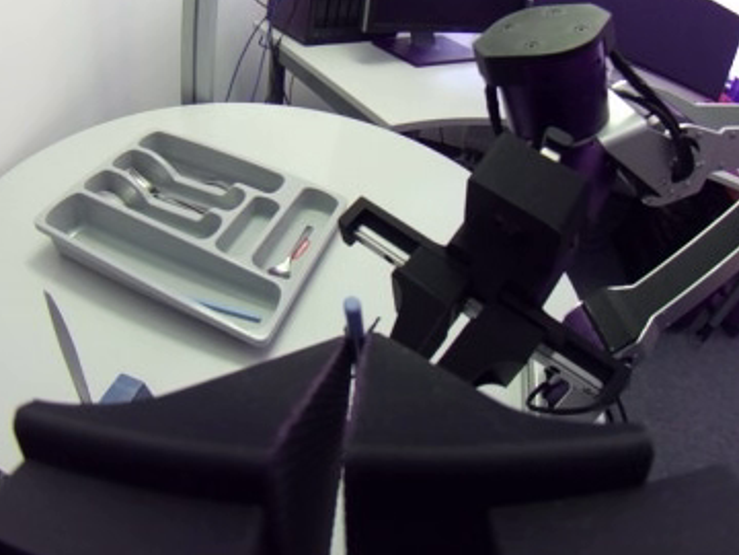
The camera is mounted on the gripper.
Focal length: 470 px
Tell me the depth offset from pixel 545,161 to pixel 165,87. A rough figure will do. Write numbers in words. ninety-six centimetres
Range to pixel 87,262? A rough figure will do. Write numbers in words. fifty-two centimetres
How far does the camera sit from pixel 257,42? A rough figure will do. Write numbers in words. one hundred forty-four centimetres
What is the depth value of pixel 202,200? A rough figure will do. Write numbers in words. sixty-five centimetres
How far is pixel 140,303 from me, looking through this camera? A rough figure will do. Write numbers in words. fifty-two centimetres
